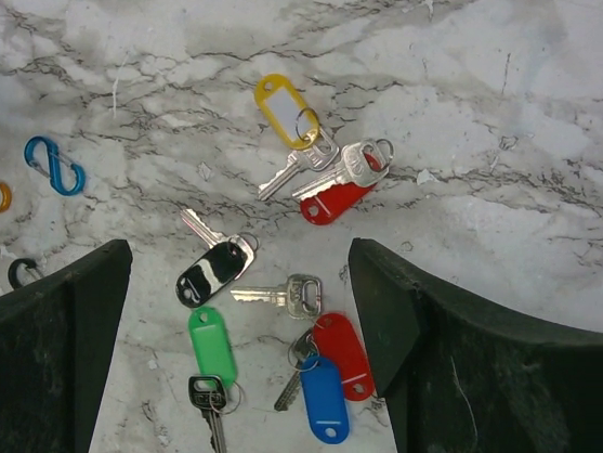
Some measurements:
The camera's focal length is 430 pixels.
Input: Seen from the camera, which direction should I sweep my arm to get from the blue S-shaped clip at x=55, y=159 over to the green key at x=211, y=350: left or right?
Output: Right
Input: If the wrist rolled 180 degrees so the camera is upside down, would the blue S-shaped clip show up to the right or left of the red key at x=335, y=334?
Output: Right
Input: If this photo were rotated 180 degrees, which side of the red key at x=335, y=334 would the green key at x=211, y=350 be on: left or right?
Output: Right
